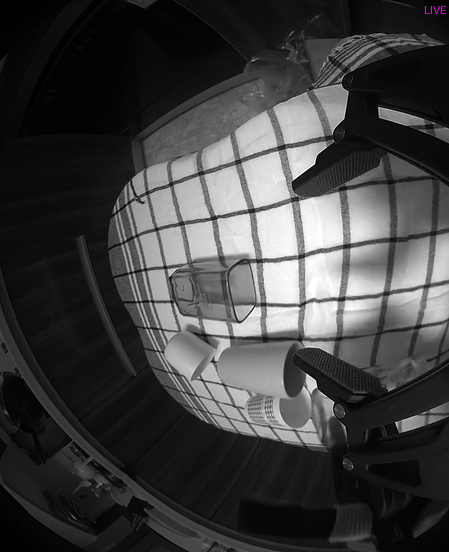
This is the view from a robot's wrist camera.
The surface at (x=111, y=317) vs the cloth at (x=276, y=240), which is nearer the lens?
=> the cloth at (x=276, y=240)
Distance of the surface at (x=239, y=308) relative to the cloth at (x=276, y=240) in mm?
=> ~101mm
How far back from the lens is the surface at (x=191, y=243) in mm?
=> ~288mm
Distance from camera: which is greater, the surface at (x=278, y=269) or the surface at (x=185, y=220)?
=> the surface at (x=185, y=220)
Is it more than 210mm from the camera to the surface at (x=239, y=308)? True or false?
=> true
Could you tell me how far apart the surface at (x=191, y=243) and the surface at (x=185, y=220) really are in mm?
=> ~33mm
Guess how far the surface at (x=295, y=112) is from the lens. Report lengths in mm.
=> ~168mm
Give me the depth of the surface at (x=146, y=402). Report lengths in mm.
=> ~743mm
